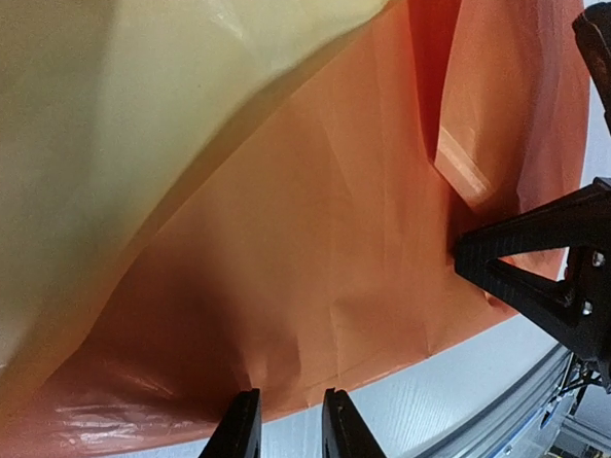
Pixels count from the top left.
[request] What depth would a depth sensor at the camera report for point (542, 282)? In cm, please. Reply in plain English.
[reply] Roughly 13.2 cm.
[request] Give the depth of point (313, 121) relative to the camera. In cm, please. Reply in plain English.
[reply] The depth is 10.2 cm.
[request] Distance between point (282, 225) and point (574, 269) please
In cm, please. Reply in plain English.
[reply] Around 13.1 cm, point to point.
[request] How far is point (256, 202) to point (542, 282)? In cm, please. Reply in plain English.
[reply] My estimate is 12.9 cm.
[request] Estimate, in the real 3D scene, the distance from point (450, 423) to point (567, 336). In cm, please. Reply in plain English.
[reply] 12.8 cm
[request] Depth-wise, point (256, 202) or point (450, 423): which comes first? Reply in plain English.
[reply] Point (256, 202) is closer.
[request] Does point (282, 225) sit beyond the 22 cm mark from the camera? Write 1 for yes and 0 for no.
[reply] 0
